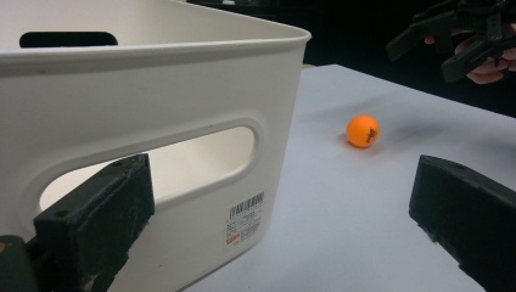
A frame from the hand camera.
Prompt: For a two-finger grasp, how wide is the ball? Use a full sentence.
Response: Width-wise, the ball comes in at 0.039 m.

